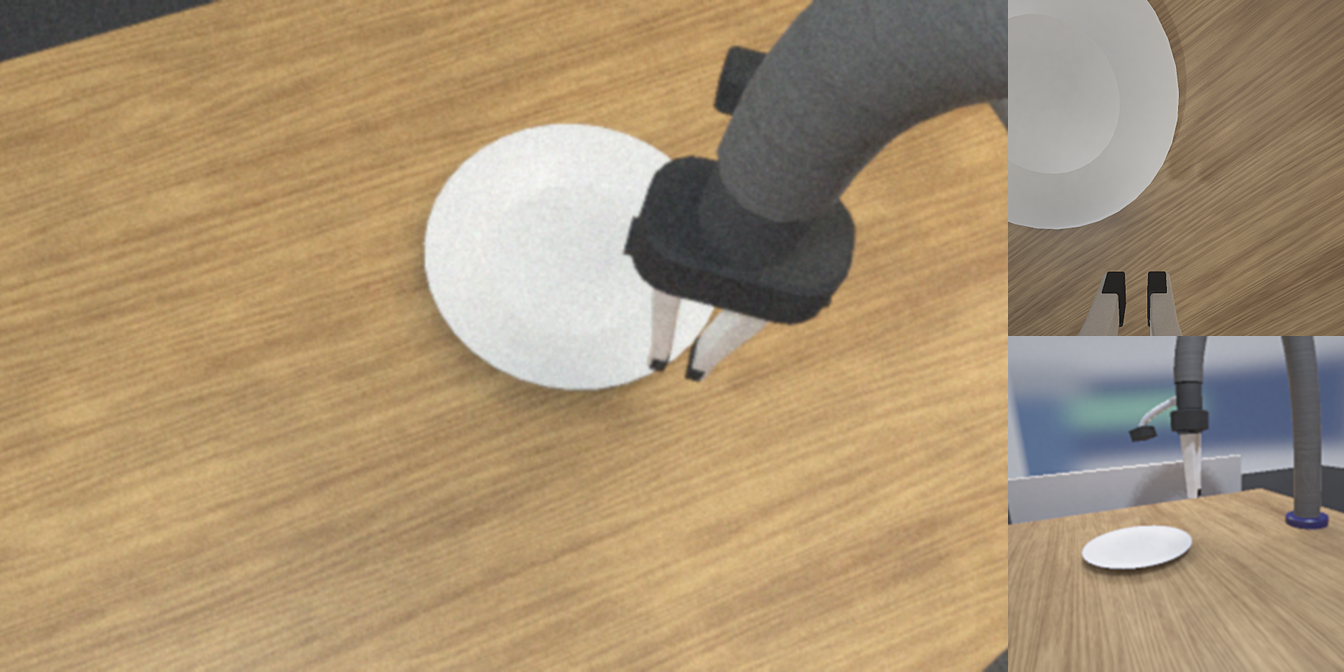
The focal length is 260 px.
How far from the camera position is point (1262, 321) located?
264 millimetres

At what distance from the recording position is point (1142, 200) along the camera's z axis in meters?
0.222

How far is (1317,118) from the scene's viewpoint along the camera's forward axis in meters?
0.209

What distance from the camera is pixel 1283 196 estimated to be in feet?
0.744

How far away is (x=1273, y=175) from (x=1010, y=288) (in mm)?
270

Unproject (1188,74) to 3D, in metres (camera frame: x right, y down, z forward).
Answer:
(0.009, -0.071, 0.195)

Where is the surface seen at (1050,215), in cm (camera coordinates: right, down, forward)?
(-10.4, 3.9, 20.6)

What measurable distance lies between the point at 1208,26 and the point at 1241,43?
2.7 centimetres

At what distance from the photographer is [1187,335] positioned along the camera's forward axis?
10.48 inches

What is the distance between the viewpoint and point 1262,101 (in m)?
0.203

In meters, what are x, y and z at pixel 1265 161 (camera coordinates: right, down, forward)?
(0.074, -0.005, 0.217)

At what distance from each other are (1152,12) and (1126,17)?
1.8 centimetres

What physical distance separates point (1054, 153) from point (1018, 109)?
0.043 meters

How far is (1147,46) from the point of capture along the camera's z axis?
0.575 feet

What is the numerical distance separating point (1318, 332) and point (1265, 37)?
0.933ft

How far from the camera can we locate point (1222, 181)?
0.220m

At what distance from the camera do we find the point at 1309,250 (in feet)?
0.797
